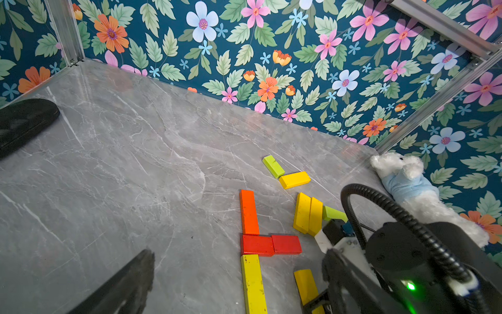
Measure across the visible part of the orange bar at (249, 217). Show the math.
True size ~ 8.5 cm
Edge pixels: (247, 190), (251, 234)
Size in the image = sqrt((251 - 247)**2 + (234 - 190)**2) = 44 px
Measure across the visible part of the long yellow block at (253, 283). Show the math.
True size ~ 3.1 cm
Edge pixels: (243, 285), (262, 283)
Size in the image = sqrt((262 - 243)**2 + (285 - 283)**2) = 19 px
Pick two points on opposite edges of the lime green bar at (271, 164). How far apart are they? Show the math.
True size ~ 6.3 cm
Edge pixels: (265, 156), (280, 175)
Size in the image = sqrt((280 - 265)**2 + (175 - 156)**2) = 24 px
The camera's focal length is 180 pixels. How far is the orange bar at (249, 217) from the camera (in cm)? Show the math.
Depth = focal length * true size / size in the image = 180 * 8.5 / 44 = 34.8 cm
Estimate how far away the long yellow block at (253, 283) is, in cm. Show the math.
Depth = focal length * true size / size in the image = 180 * 3.1 / 19 = 29.4 cm
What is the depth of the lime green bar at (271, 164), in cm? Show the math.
Depth = focal length * true size / size in the image = 180 * 6.3 / 24 = 47.2 cm
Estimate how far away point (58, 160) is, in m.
0.31
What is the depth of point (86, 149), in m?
0.34
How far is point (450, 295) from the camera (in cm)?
13.2
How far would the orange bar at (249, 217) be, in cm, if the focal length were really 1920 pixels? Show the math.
Depth = focal length * true size / size in the image = 1920 * 8.5 / 44 = 370.9 cm
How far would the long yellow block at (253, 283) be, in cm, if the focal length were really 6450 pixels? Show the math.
Depth = focal length * true size / size in the image = 6450 * 3.1 / 19 = 1052.4 cm
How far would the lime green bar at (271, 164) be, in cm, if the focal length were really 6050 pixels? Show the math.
Depth = focal length * true size / size in the image = 6050 * 6.3 / 24 = 1588.1 cm
